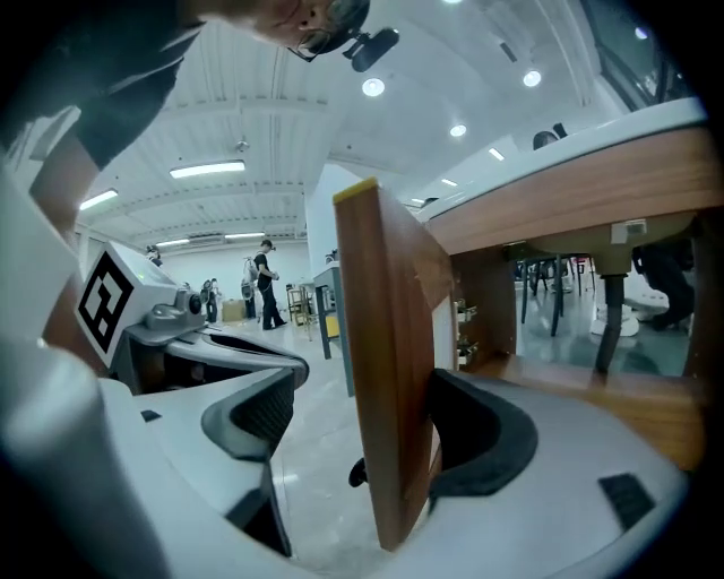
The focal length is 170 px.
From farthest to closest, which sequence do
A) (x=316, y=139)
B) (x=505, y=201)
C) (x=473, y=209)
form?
(x=316, y=139) → (x=473, y=209) → (x=505, y=201)

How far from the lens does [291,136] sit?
190.4cm

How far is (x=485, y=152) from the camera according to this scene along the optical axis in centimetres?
408.0

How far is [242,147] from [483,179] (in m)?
2.704

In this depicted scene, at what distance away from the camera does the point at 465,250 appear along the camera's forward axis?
22.1 centimetres

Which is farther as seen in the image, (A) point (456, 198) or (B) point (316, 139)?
(B) point (316, 139)

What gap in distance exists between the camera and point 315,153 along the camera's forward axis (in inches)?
86.97

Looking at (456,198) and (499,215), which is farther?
(456,198)

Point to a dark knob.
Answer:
(355, 474)

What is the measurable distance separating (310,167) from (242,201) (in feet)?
6.712

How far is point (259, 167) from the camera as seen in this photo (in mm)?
2387

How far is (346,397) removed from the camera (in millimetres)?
883

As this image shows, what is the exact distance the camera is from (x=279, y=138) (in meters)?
1.888

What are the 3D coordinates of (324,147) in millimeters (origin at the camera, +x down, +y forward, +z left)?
(-2030, 2069, 546)

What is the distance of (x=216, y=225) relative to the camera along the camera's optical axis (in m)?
3.912

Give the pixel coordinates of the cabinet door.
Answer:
[379,317]

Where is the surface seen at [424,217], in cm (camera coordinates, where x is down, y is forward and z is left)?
(-12.2, 28.3, -11.3)

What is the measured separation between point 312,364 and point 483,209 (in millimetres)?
1527

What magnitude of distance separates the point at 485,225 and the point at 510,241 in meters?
0.040
